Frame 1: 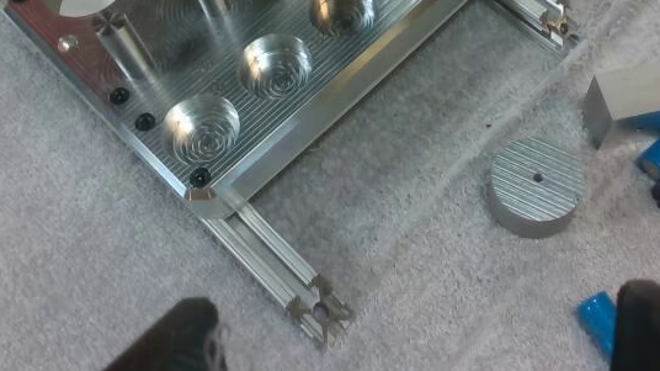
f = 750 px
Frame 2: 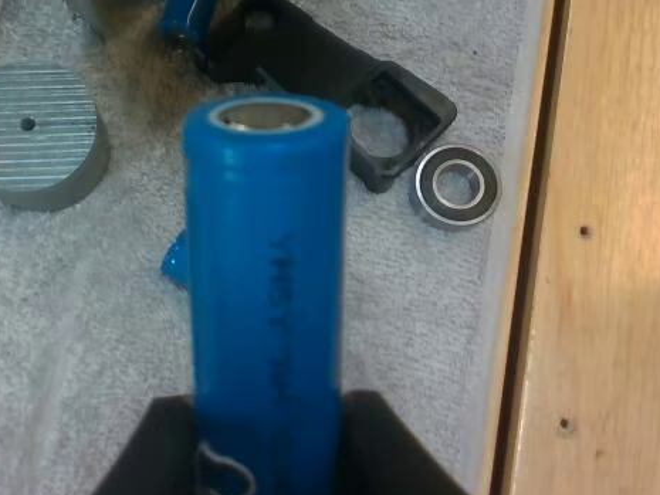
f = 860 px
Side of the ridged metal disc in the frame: left.
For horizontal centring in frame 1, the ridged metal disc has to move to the left.
